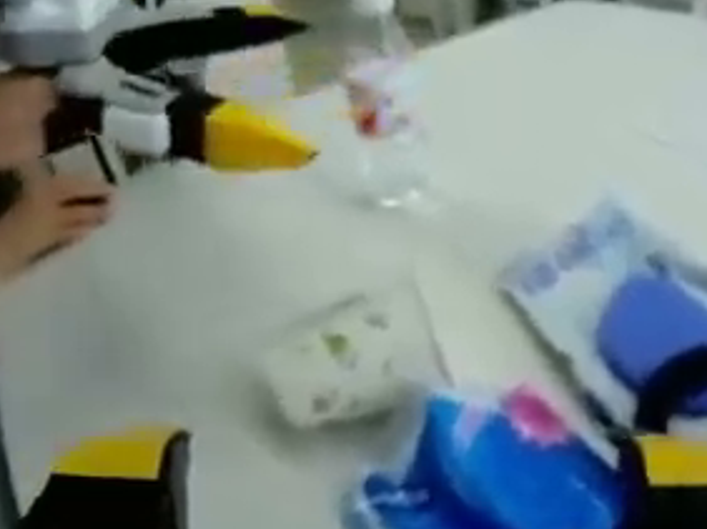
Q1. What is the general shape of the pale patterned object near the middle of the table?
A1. It is roughly rectangular.

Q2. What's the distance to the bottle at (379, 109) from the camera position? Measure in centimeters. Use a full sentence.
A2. The bottle at (379, 109) lies at roughly 38.5cm from the camera.

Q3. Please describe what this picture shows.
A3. The picture shows a blurry view of a white table holding a clear bottle, a pale patterned packet and blue packaging, with black and yellow gripper parts at the edges and a person's hand at the left.

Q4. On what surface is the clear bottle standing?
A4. The clear bottle is standing on a white table.

